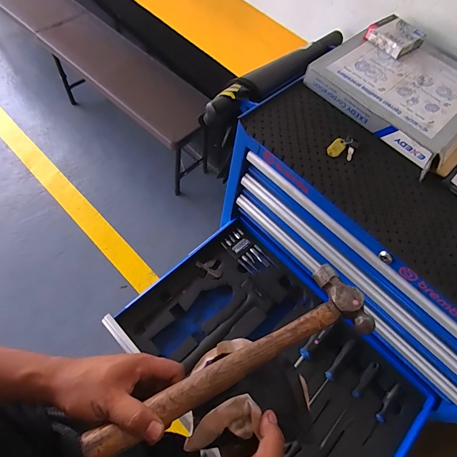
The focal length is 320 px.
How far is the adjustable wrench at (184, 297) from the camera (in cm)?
74.0
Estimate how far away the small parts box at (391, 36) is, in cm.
64.7
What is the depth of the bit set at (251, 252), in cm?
79.6
